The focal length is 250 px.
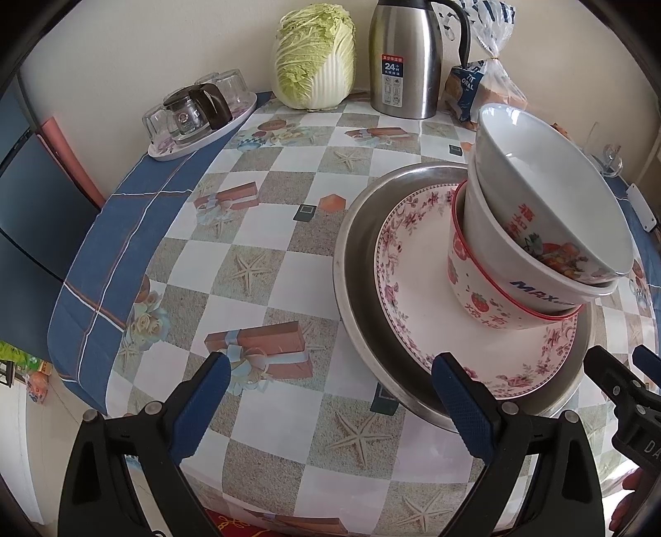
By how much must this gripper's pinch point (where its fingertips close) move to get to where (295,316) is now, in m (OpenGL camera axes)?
(-0.029, 0.007, -0.087)

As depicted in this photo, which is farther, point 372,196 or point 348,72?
point 348,72

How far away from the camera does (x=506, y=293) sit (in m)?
0.103

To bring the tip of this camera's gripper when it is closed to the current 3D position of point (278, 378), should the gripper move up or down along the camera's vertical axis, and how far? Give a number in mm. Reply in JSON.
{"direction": "down", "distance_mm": 42}

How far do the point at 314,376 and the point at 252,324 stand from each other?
0.238ft

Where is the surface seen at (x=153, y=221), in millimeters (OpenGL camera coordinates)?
(-263, 93, -303)

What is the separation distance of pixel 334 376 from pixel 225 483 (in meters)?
0.139

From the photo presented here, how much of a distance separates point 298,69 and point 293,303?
1.178ft

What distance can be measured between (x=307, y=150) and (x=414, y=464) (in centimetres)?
38.5

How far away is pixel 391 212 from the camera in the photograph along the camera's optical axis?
18.2 centimetres

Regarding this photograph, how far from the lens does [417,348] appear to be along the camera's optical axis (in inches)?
5.80

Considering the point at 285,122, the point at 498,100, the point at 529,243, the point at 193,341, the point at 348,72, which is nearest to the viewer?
the point at 529,243

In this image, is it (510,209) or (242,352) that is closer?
(510,209)

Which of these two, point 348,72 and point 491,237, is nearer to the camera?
point 491,237

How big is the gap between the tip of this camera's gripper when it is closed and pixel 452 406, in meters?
0.069

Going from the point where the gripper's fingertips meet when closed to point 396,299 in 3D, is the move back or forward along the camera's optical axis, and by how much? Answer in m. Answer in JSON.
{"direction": "forward", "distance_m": 0.039}

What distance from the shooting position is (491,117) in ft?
0.297

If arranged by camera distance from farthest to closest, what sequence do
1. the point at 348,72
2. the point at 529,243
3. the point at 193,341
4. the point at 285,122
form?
the point at 285,122, the point at 348,72, the point at 193,341, the point at 529,243

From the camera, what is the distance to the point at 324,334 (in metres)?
0.208

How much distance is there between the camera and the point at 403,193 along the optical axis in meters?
0.198

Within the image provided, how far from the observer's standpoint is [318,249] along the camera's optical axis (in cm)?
24.7

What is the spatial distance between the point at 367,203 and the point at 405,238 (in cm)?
4.1

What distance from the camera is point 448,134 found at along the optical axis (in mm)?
325

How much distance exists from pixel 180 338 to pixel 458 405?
24.0 centimetres

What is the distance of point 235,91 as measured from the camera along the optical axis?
40.3 cm

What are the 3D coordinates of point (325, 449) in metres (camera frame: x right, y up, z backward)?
(-0.003, -0.127, -0.165)

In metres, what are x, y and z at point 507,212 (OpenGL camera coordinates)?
(0.073, 0.029, -0.082)
